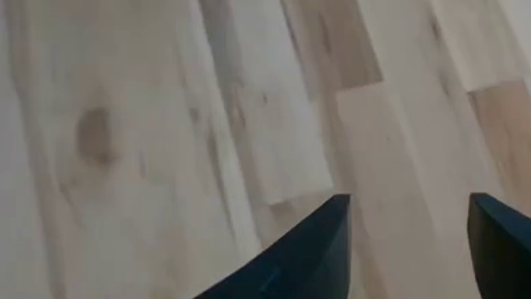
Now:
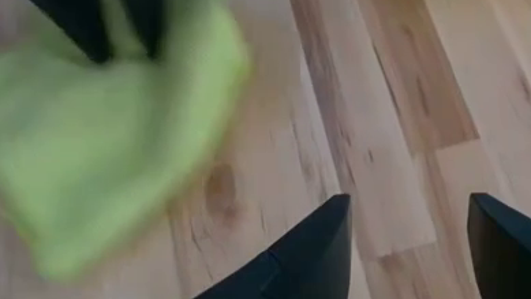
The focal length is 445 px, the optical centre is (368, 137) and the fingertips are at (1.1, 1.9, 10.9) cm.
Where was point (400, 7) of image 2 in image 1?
out of view
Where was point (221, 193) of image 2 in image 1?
[93, 138]
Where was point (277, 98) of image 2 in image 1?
[162, 33]
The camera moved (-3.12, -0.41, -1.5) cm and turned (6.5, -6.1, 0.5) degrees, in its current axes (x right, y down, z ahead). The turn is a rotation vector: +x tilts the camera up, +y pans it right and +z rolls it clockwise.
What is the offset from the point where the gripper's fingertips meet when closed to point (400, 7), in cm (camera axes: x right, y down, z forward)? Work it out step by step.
In image 1: out of view, so can't triangulate
Depth by eye ≈ 29.9 cm
Right of the camera = (x - centre x) * depth / focal length = (400 - 368) * 29.9 / 445 = 2.2 cm
Down from the camera = (y - centre y) * depth / focal length = (7 - 137) * 29.9 / 445 = -8.7 cm
From the fingertips = (right, down, depth) - fingertips = (2.2, -8.7, 29.9) - (1.1, 1.9, 10.9) = (1.1, -10.6, 19.0) cm
Between the fingers? no
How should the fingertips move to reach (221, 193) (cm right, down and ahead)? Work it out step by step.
In image 1: (93, 138)
Lens distortion: small
With the camera's turn undone = (93, 138) rotated by (-6.5, 6.1, -0.5) degrees = (153, 189)
Disparity in x = 153 - 221 = -68 px
Pixels from centre = 153 - 368 = -215 px
Depth = (focal length * move right - pixels from centre * move ahead) / disparity = (445 * (-3.12) - (-215) * (-1.5)) / (-68) = (-1388.4 - 322.5) / (-68) = -1710.9 / (-68) = 25.2 cm
Right of the camera = (x - centre x) * depth / focal length = (221 - 368) * 25.2 / 445 = -8.3 cm
Down from the camera = (y - centre y) * depth / focal length = (193 - 137) * 25.2 / 445 = 3.2 cm
From the fingertips = (right, down, depth) - fingertips = (-8.3, 3.2, 25.2) - (1.1, 1.9, 10.9) = (-9.4, 1.3, 14.3) cm
Between the fingers? no
